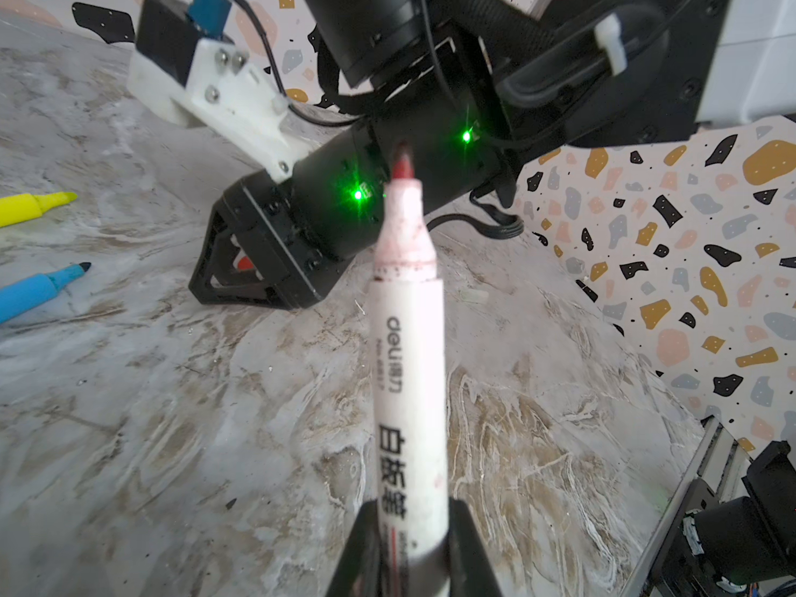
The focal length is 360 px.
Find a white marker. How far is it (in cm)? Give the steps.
Location: (406, 290)
Edges: (373, 388), (445, 386)
Size in pixels = sqrt((445 - 373)**2 + (388 - 386)**2) = 72 px
Actual size ~ 1.3 cm
Depth = focal length * actual size / size in pixels = 360 * 1.3 / 72 = 6.5 cm
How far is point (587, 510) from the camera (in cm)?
34.0
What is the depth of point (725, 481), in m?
0.50
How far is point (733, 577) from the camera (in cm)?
34.5
